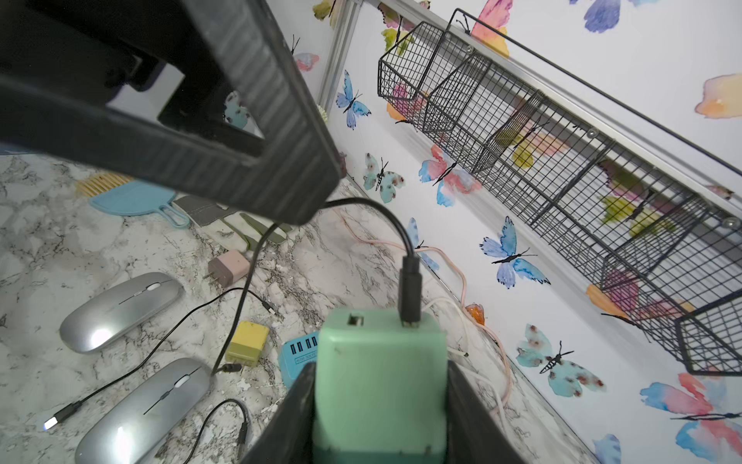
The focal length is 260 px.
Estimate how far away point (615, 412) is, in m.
0.47
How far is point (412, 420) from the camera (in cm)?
7.6
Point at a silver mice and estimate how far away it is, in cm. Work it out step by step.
Location: (132, 302)
Endpoints: (106, 290), (131, 328)
Span in pixels = sqrt((131 - 106)**2 + (328 - 290)**2) = 45 px
True span ~ 5.5 cm
Distance = focal length * true span / span in pixels = 260 * 5.5 / 45 = 31.8 cm
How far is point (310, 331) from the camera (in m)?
0.41
